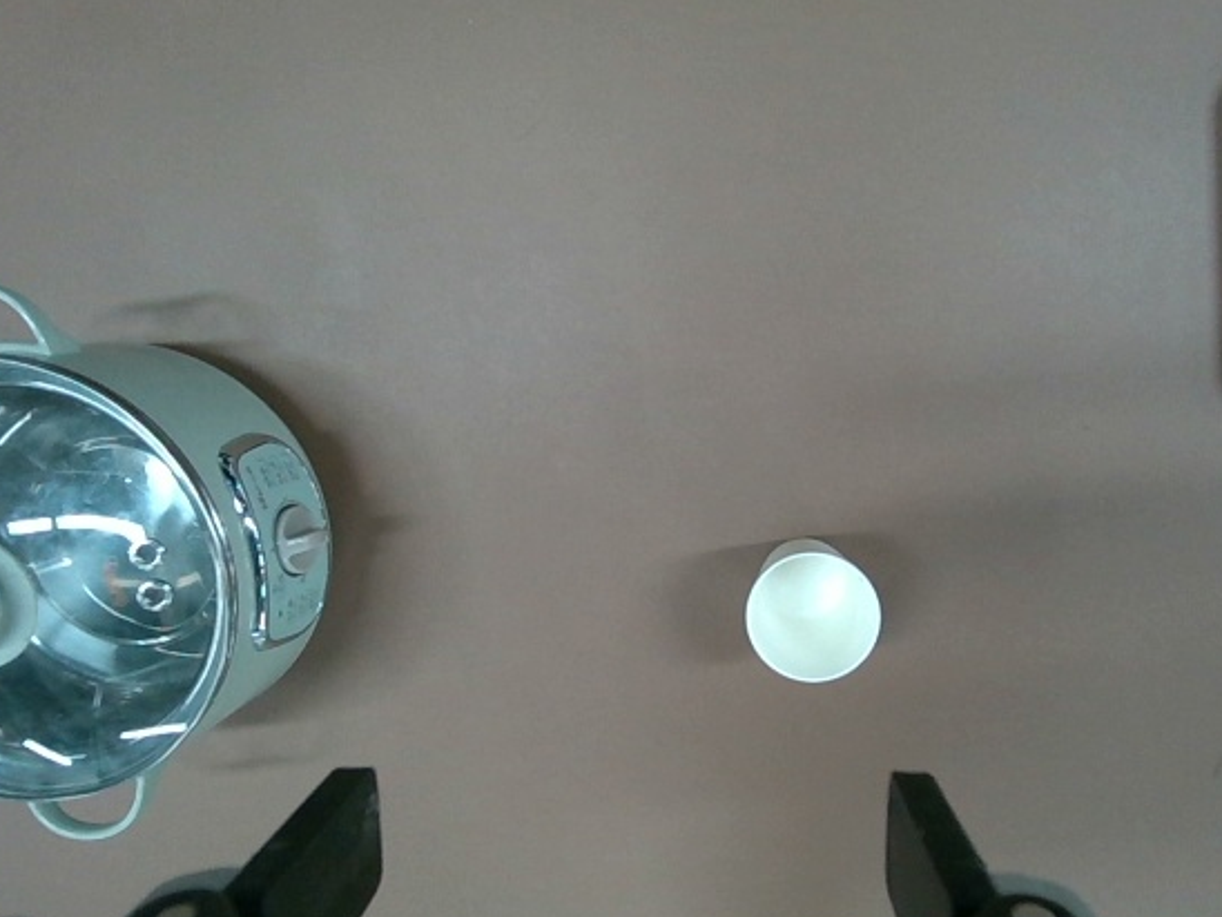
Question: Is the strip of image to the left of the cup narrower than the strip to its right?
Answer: No

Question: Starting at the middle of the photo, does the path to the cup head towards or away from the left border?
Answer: Away from

